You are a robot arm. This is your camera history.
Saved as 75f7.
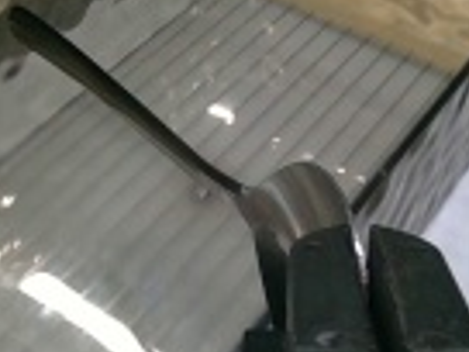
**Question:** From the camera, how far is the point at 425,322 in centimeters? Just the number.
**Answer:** 7.8

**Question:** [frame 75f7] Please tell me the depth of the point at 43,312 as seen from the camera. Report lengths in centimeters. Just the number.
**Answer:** 25.0

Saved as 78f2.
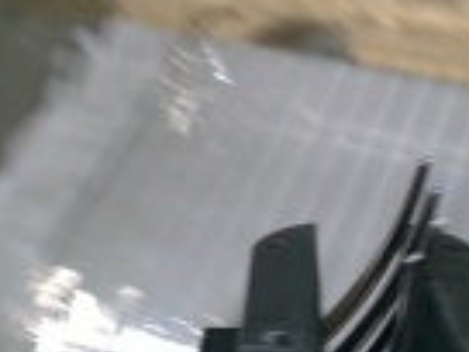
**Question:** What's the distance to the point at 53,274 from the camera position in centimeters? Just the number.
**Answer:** 24.5

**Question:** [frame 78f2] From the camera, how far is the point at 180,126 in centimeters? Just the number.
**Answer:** 27.2

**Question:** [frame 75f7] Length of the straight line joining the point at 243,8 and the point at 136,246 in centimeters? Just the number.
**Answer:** 14.0

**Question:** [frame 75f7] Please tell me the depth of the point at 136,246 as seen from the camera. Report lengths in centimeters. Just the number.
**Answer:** 26.6

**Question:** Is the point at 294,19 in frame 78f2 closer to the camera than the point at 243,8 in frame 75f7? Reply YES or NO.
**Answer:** YES.

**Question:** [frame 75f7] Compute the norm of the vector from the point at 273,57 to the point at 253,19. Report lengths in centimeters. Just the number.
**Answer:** 2.7

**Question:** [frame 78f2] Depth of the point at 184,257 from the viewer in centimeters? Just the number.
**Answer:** 23.9

